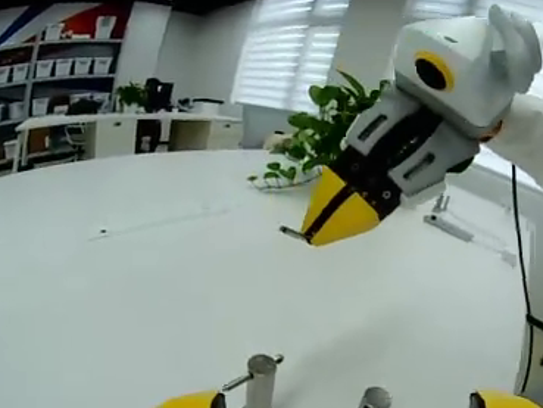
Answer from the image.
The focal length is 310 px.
(1) what is distance between the point at 258,257 and the point at 542,307
(Unit: m) Number only.
Solution: 2.34
(2) Say the depth of the point at 489,233. (Unit: m) Number only.
Solution: 0.84
(3) i need the depth for the point at 542,307
(Unit: m) Number only.
Solution: 1.54
(4) Say whether the point at 258,257 sits closer to the lens than the point at 308,16 does. Yes or no?
Solution: Yes.
